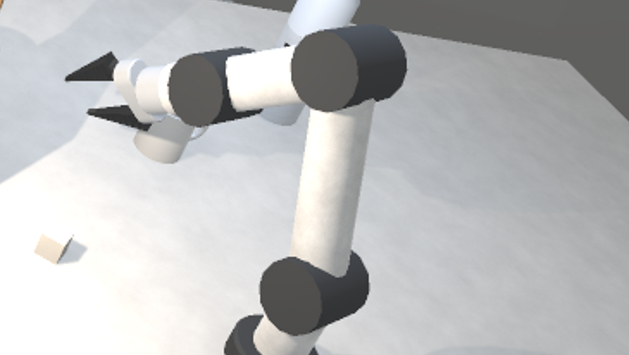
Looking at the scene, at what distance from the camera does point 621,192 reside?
2312 millimetres

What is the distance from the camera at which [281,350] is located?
1.378 m

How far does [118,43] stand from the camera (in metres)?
1.909

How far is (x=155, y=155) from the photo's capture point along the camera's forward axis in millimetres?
1676

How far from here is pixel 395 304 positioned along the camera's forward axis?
1669mm

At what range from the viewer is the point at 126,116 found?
152.3cm

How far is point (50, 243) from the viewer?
138.9 centimetres

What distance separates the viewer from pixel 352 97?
123.9cm

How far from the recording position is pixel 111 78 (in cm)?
148.0
